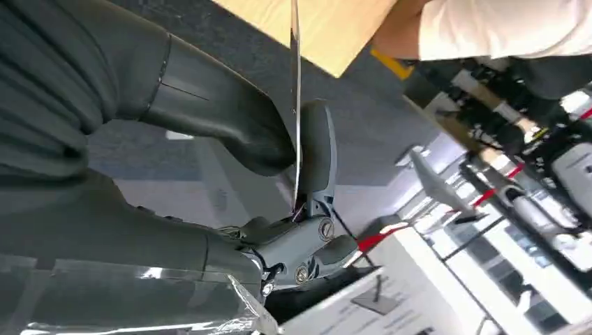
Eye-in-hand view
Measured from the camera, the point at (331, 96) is 189 centimetres away.
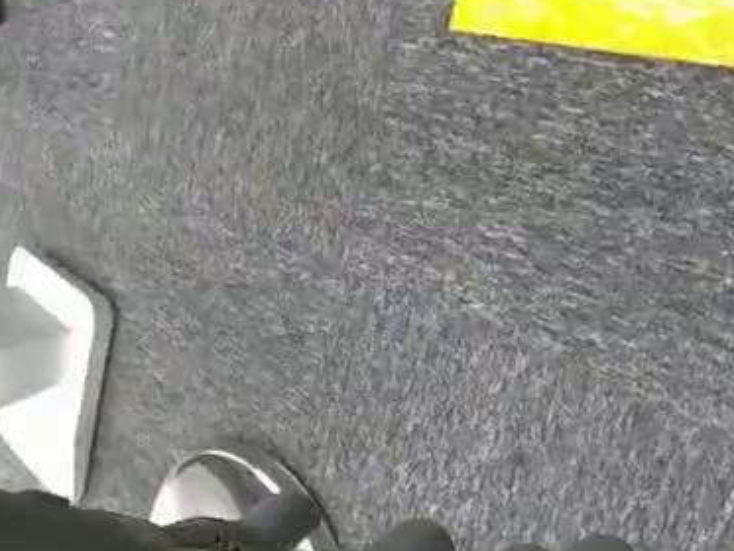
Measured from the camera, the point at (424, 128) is 79 centimetres away.
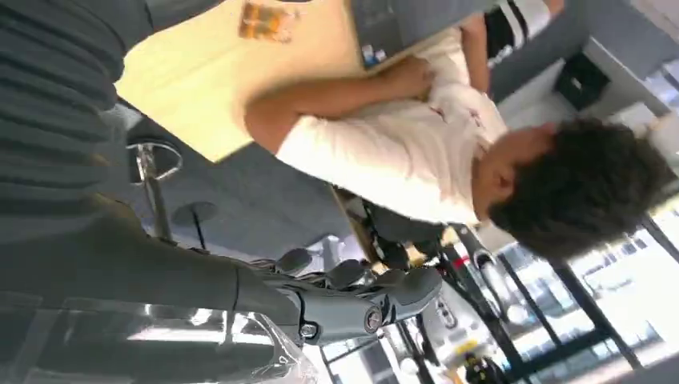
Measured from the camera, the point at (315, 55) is 56 centimetres away.
